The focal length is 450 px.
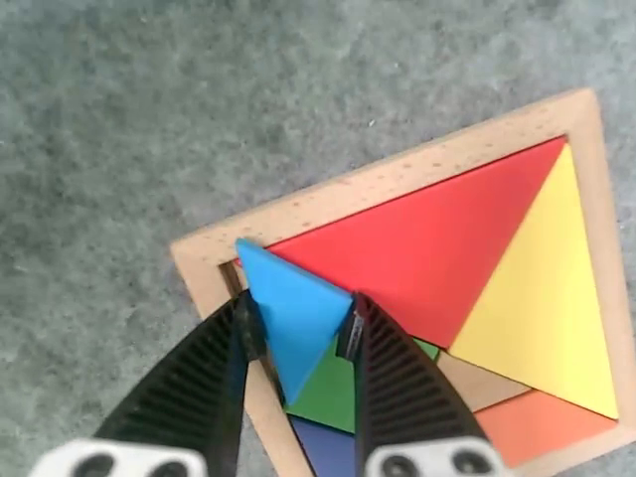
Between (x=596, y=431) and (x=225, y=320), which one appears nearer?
(x=225, y=320)

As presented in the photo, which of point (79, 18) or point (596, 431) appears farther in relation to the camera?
point (596, 431)

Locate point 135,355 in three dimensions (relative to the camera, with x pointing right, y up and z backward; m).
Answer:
(-0.053, -0.036, -0.135)

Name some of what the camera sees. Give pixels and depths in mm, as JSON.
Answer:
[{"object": "blue wooden triangle", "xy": [287, 293], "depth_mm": 124}, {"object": "square wooden tray", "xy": [398, 183], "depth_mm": 130}]

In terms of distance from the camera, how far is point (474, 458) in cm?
7.5

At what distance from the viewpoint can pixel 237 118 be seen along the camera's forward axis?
0.134 meters

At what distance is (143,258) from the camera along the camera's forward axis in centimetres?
13.3

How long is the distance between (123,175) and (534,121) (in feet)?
0.387

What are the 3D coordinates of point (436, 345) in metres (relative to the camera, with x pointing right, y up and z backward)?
(0.039, -0.036, -0.144)

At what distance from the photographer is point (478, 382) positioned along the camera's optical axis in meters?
0.148

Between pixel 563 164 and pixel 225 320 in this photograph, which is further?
pixel 563 164

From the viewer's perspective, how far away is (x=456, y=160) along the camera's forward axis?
13.1 centimetres

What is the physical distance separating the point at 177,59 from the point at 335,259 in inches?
2.83

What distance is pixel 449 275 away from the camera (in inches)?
5.42

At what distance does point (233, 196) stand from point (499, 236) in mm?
82

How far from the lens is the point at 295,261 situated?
5.13 inches

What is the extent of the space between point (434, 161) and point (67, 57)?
104 mm

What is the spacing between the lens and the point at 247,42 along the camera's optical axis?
5.14 inches
